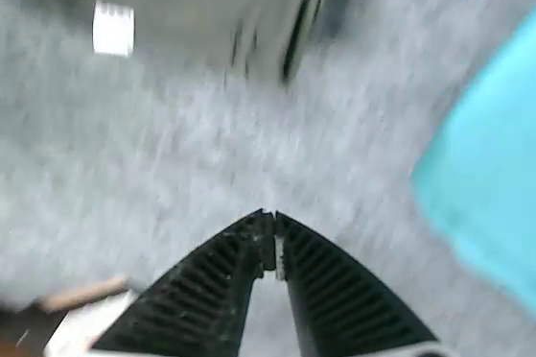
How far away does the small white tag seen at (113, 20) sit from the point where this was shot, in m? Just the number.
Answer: 0.189
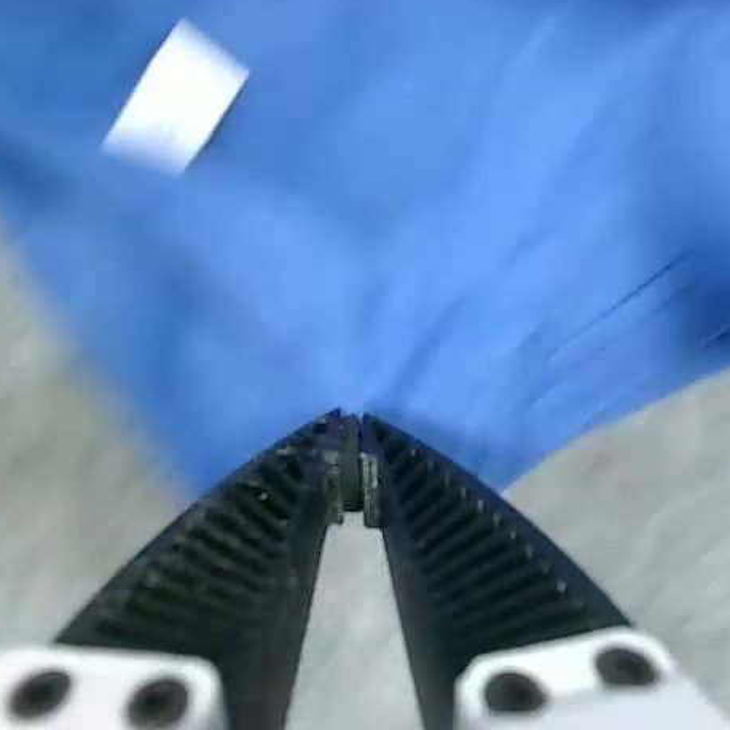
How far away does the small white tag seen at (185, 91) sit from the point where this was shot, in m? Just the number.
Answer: 0.148
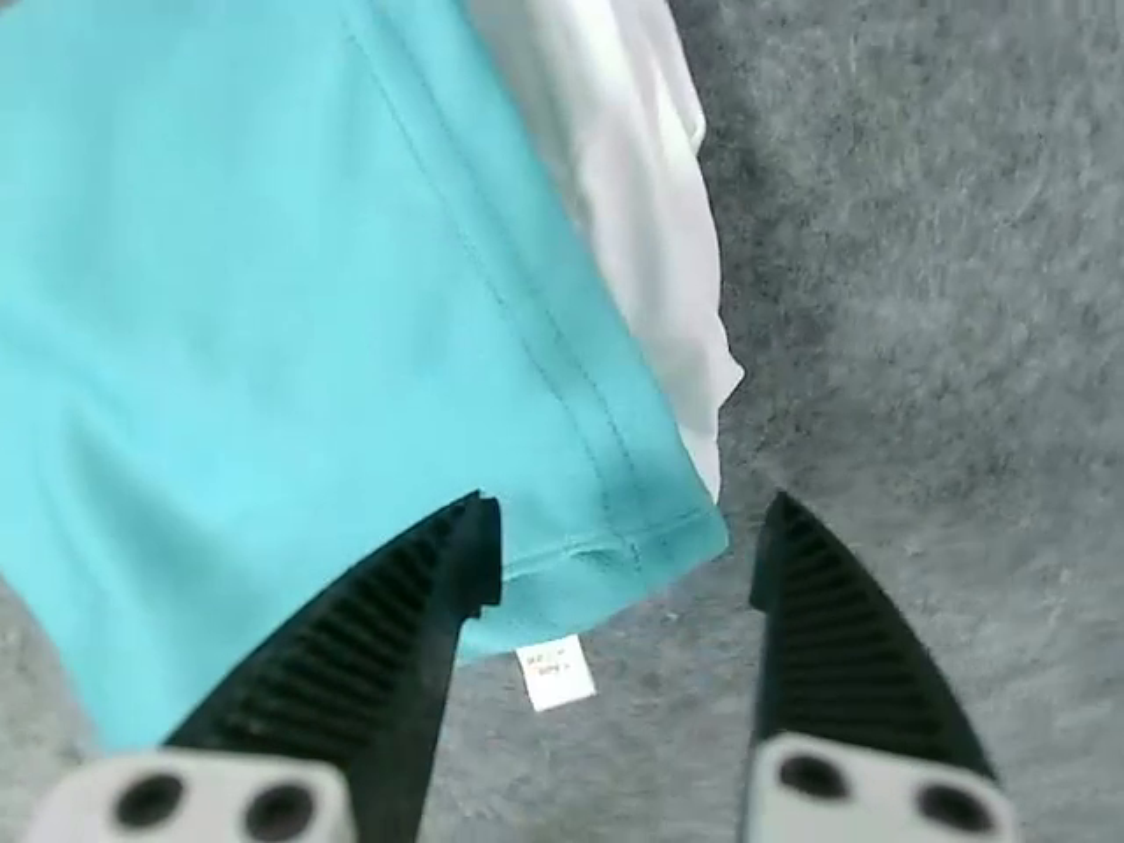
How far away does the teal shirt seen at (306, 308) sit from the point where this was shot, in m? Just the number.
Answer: 0.144
